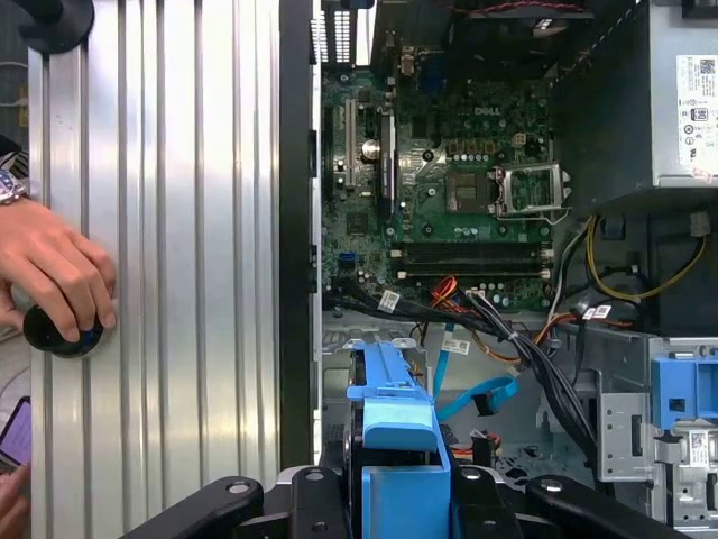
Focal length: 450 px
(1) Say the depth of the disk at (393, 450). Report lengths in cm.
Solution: 11.4 centimeters.
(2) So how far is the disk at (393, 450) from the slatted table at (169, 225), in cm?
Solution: 41.1 centimeters.
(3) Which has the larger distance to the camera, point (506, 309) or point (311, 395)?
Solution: Point (506, 309).
